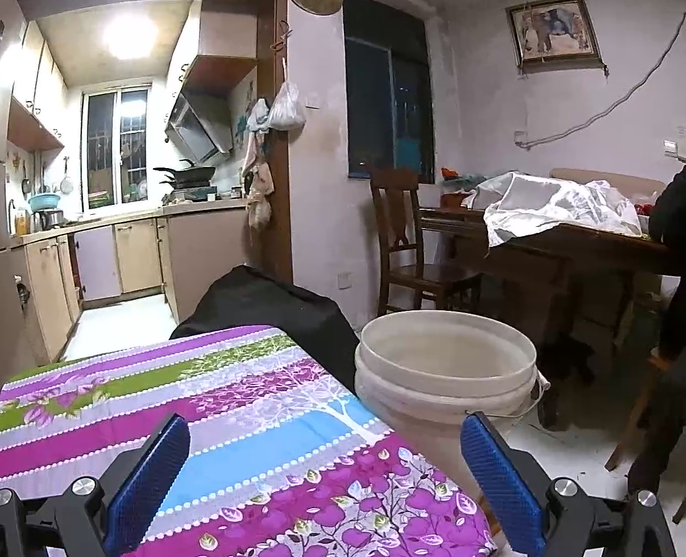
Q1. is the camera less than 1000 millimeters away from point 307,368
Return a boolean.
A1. true

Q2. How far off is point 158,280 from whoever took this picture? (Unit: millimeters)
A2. Around 2860 millimeters.

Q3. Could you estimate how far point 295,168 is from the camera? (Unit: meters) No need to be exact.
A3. Roughly 1.59 meters.

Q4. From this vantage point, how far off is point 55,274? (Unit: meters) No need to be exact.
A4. The camera is 1.63 meters from point 55,274.

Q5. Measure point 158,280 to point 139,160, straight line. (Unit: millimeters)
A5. roughly 1428 millimeters

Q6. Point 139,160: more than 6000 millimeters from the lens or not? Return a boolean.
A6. false

